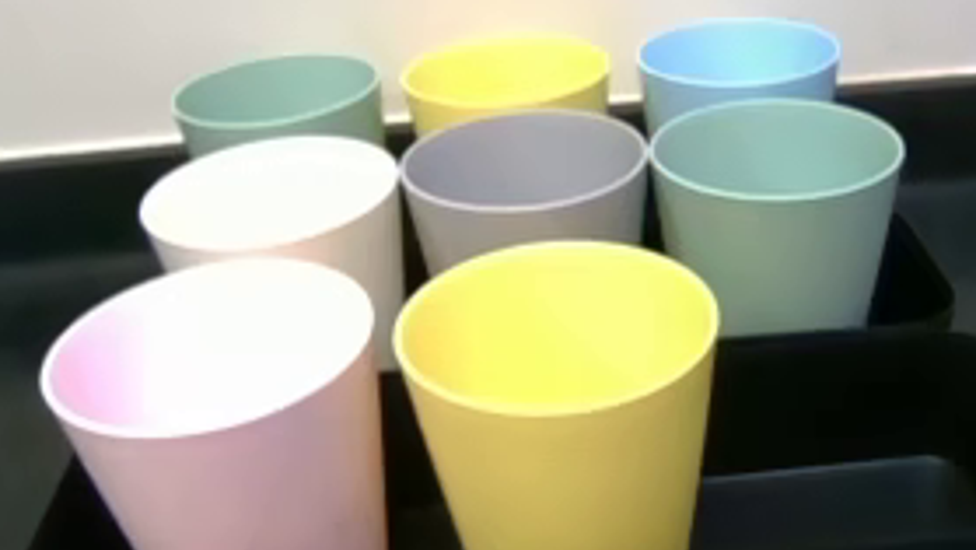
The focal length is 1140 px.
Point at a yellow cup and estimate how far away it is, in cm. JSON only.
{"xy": [557, 334], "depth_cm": 29.6}
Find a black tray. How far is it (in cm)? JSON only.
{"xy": [900, 488], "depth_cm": 33.5}
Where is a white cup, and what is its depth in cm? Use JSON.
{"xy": [278, 197], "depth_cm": 35.7}
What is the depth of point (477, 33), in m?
0.460
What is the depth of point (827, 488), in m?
0.336
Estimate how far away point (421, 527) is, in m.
0.332
